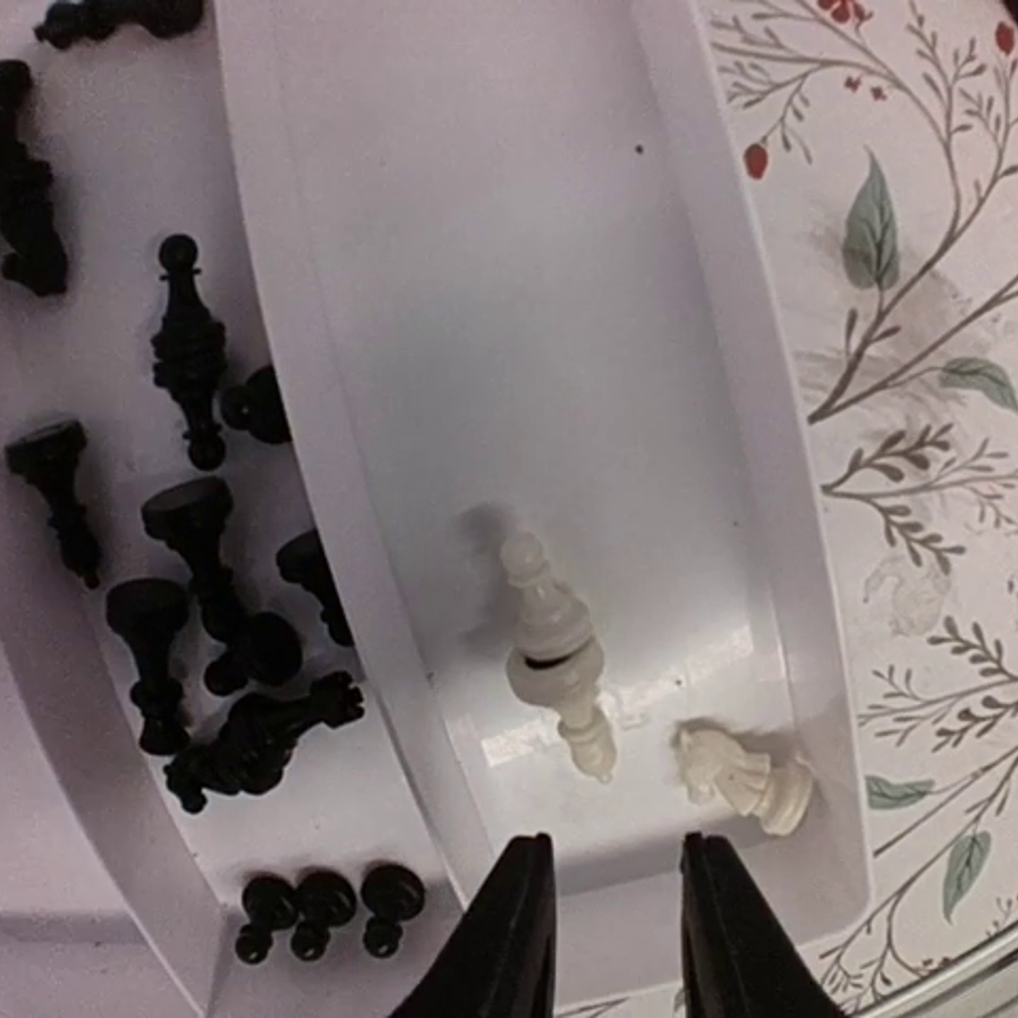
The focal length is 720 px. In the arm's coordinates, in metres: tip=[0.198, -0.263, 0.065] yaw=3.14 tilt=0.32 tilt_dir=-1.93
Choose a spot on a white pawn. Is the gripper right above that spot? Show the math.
White pawn: pixel (554, 667)
Spot straight below the gripper: (589, 705)
Gap right in the image ≈ -0.007 m
Gap up in the image ≈ 0.012 m
Image right, in the arm's axes = (cos(yaw), sin(yaw)) = (cos(3.14), sin(3.14)) = (-1.000, 0.002)
Image up, in the arm's axes = (-sin(yaw), cos(yaw)) = (-0.002, -1.000)
Move = gap right × image right + gap up × image up = -0.007 × (-1.000, 0.002) + 0.012 × (-0.002, -1.000) = (0.007, -0.012) m
New position = tip + move = (0.198, -0.263) + (0.007, -0.012) = (0.205, -0.275) m
Length of the move = √(0.007² + (-0.012)²) = 0.014 m
Lined up (within 0.02 m)? 0.014 < 0.02, so yes
